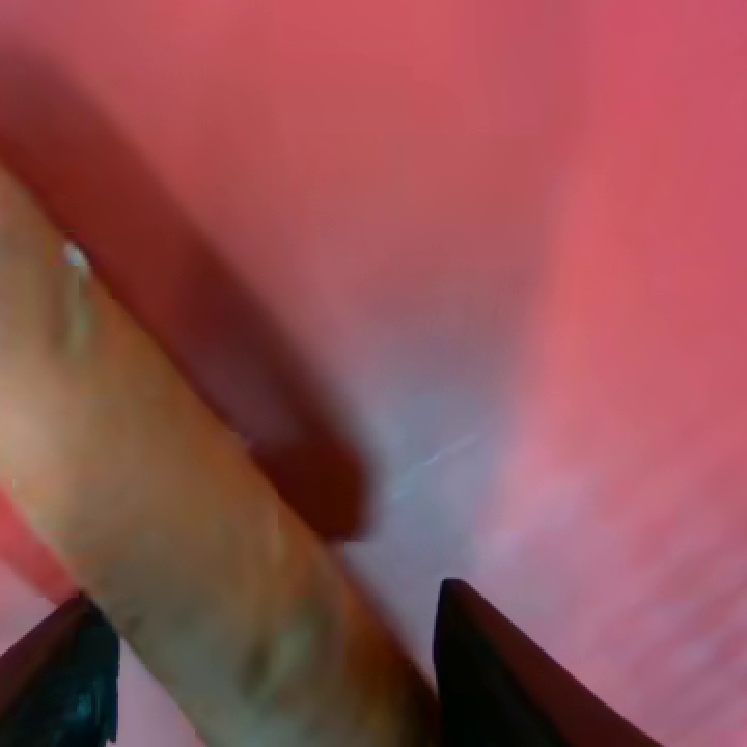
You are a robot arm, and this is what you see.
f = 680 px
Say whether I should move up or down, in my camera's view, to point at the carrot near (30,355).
Move the hand up.
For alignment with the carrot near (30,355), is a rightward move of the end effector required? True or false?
False
